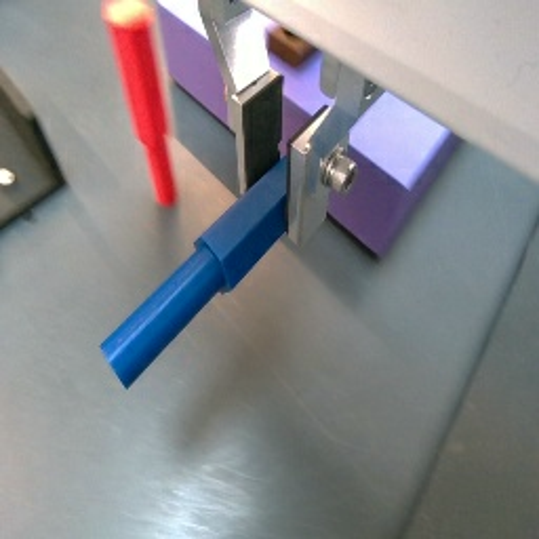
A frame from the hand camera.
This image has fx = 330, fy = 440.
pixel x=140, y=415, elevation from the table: 0cm
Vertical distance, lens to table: 18cm
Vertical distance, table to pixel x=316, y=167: 10cm
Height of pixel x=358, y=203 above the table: 3cm
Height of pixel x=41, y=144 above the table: 3cm
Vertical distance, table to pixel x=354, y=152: 5cm
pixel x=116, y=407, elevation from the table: 0cm
